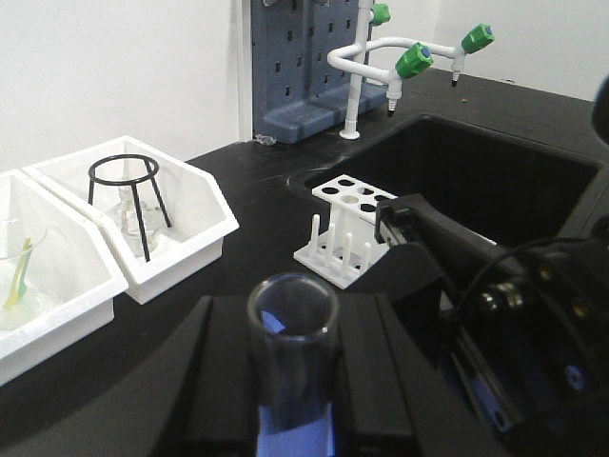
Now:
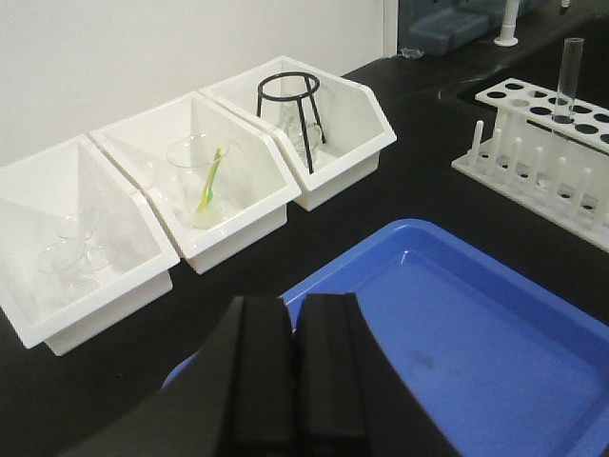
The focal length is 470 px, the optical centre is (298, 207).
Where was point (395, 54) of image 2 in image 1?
[250, 139]
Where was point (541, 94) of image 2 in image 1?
[369, 191]
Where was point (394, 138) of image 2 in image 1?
[236, 226]
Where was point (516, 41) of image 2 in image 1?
[358, 135]
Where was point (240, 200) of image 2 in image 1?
[61, 293]
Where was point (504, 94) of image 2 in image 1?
[337, 190]
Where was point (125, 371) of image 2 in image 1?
out of view
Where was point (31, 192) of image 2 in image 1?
out of view
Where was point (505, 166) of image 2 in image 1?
[341, 257]
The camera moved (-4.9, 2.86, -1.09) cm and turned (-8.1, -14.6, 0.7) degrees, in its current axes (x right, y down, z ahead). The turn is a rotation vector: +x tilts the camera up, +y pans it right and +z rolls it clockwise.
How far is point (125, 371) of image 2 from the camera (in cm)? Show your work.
Match in image 1: out of view, so can't triangulate
Estimated depth: about 45.2 cm
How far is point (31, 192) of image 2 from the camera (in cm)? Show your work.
Match in image 1: out of view, so can't triangulate
Estimated depth: about 58.4 cm
